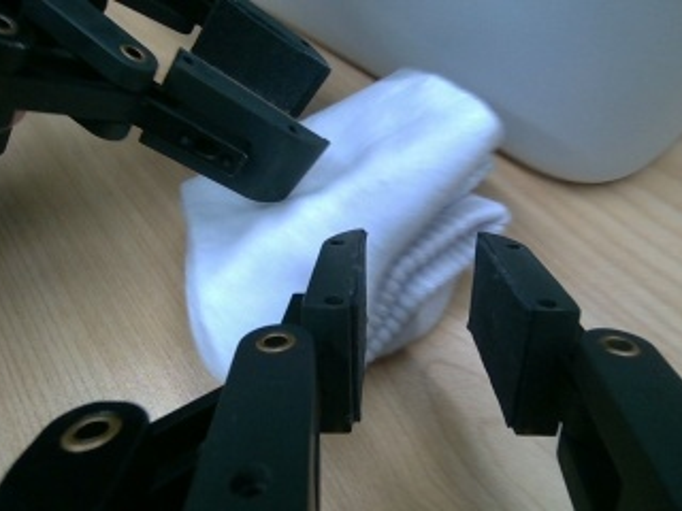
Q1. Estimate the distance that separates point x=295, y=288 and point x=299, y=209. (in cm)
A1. about 2.3 cm

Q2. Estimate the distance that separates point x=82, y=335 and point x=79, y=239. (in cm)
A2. about 4.1 cm

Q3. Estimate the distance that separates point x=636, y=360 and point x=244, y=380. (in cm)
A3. about 5.4 cm

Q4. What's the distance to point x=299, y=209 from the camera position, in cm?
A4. about 12.9 cm

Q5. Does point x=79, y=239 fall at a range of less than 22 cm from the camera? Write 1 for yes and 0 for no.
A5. 1

